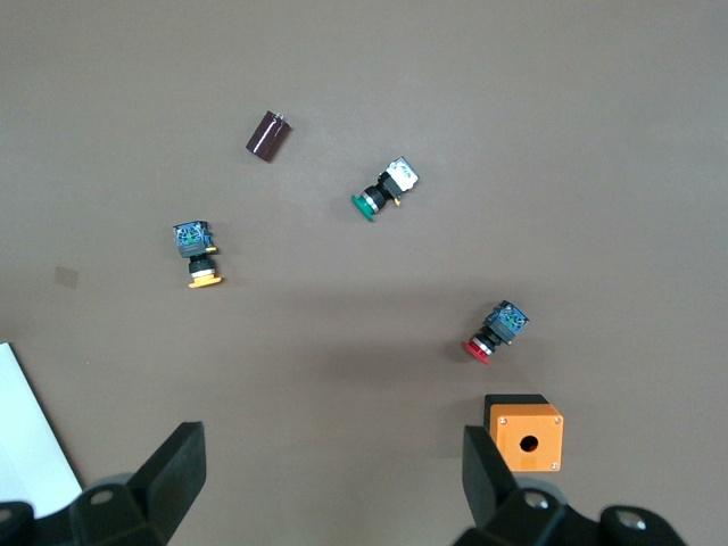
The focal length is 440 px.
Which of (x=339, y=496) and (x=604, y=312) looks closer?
(x=604, y=312)

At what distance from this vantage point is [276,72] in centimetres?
52.1

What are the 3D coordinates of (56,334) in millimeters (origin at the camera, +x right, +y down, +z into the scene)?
(-408, 79, 573)

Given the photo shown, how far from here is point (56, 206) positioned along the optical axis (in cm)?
54.9

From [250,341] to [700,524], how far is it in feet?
2.129

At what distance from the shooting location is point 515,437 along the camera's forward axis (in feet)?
1.684

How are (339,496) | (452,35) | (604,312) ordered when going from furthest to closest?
(339,496), (604,312), (452,35)

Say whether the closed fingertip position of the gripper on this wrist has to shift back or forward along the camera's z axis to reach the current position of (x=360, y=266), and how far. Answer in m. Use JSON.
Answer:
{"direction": "forward", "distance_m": 0.388}

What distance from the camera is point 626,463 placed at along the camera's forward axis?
1.904 feet

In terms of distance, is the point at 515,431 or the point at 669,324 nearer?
the point at 515,431

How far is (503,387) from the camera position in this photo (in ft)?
1.870

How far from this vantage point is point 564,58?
20.17 inches

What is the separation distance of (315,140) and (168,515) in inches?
18.46

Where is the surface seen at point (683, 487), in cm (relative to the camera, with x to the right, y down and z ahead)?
(42.2, 28.4, 58.3)

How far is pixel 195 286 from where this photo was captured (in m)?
0.531

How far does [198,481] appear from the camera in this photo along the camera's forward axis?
0.145 metres

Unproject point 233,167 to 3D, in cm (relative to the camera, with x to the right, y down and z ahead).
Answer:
(-16.3, -13.1, 53.8)

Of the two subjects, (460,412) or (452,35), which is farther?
(460,412)

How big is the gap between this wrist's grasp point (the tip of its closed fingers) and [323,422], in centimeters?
44.3

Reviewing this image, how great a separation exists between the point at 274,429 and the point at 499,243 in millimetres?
379

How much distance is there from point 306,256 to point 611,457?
18.97 inches

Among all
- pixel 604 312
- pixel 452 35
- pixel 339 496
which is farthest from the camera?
pixel 339 496

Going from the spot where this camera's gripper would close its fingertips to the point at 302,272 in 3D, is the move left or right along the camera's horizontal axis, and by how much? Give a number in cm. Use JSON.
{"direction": "left", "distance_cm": 7.1}

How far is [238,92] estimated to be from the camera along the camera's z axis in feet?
1.723

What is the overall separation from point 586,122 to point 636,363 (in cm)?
31.1

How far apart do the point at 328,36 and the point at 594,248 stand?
411 millimetres

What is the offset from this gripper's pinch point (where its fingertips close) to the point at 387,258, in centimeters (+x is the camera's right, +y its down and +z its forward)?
(3.6, -8.0, 38.6)
